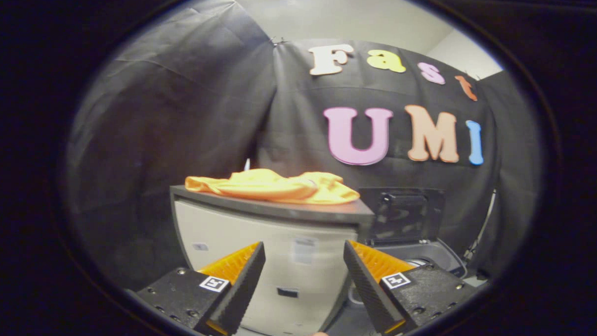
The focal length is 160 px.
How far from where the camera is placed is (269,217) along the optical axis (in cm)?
20.6

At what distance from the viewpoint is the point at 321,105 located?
0.721 meters

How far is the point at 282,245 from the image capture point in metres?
0.199

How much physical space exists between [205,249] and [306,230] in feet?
0.675

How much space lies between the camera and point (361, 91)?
2.156 ft

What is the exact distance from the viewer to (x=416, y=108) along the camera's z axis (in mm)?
571

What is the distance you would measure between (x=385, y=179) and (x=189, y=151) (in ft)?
2.520

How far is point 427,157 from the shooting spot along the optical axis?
573 mm

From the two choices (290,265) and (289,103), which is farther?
(289,103)

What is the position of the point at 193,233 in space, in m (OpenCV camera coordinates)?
(-0.200, 0.136, 0.234)

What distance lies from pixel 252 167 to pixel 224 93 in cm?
42.2

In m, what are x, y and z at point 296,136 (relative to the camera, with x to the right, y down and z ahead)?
(-0.009, -0.173, 0.759)

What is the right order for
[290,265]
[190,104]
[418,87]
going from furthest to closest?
[418,87] → [190,104] → [290,265]

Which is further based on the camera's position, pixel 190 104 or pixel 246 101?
pixel 246 101

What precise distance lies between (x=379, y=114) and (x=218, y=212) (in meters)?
0.731

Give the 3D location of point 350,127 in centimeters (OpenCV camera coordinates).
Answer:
(23.2, -21.0, 68.5)

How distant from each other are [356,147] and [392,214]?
0.370 metres

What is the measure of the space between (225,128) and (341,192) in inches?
19.81

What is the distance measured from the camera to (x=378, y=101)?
2.078 ft

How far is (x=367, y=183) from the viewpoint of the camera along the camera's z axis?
2.201 feet

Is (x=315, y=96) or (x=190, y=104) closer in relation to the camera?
(x=190, y=104)

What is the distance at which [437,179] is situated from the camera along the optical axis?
1.852 feet

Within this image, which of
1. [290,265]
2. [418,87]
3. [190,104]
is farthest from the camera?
[418,87]
